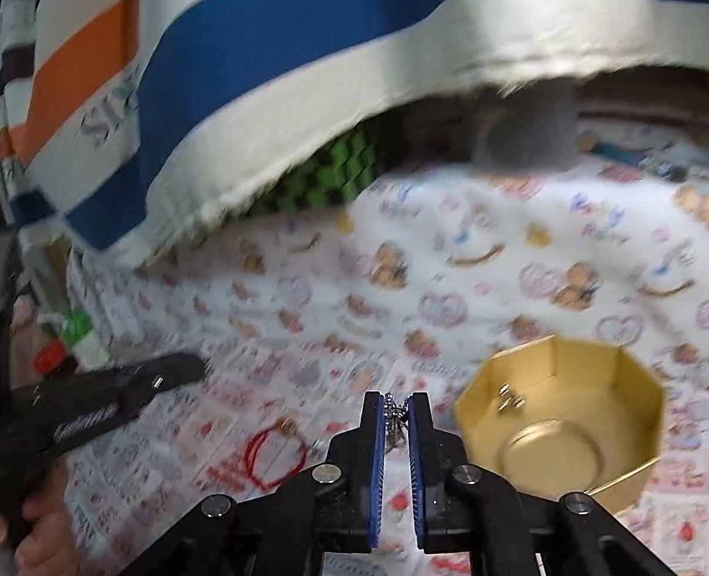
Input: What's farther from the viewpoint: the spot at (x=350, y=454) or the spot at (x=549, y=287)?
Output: the spot at (x=549, y=287)
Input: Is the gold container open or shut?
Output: Open, with no lid on
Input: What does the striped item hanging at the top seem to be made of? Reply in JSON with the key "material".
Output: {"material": "fabric"}
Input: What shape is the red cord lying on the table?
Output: The red cord forms a rough loop.
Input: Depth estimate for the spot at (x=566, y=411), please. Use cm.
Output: roughly 19.6cm
